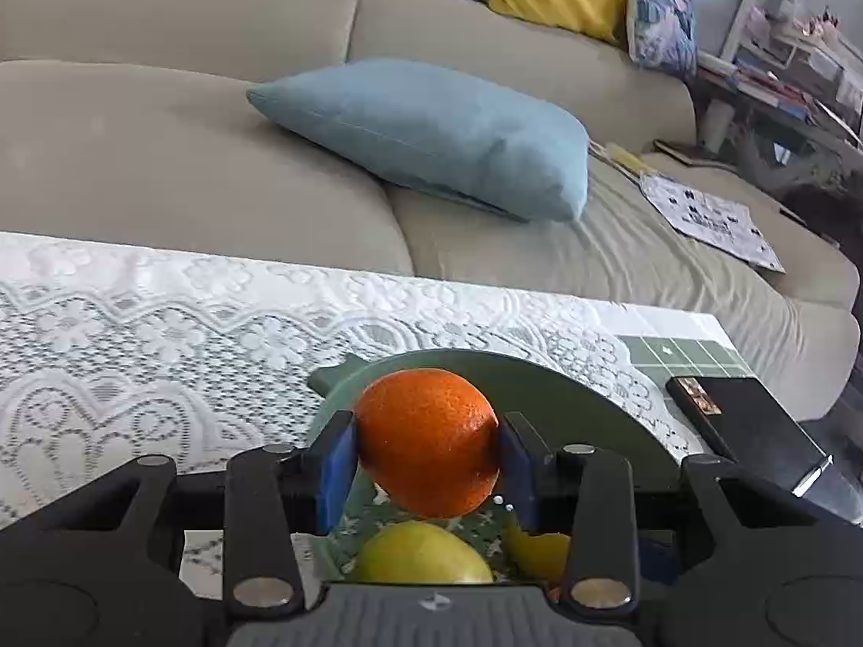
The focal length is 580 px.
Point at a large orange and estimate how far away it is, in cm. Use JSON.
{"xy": [428, 429], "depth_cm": 13.1}
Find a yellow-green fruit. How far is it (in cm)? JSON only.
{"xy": [407, 551], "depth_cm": 21.5}
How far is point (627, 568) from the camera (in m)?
0.07
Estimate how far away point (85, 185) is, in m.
0.49
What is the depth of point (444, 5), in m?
1.15
